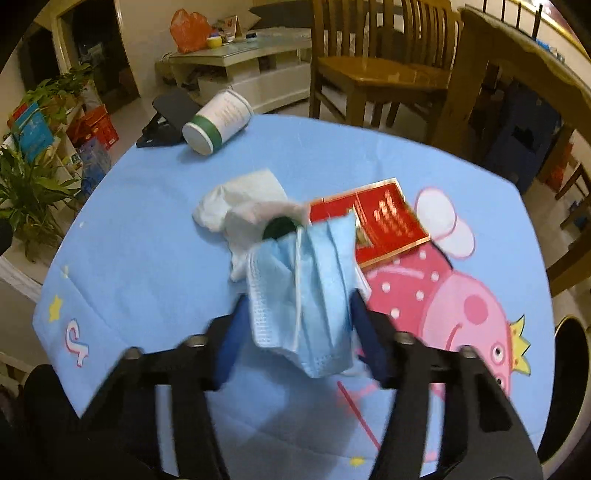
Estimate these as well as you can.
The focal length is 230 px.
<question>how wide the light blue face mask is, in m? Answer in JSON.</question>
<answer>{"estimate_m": 0.051}</answer>
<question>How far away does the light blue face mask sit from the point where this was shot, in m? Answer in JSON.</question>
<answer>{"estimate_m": 0.113}</answer>
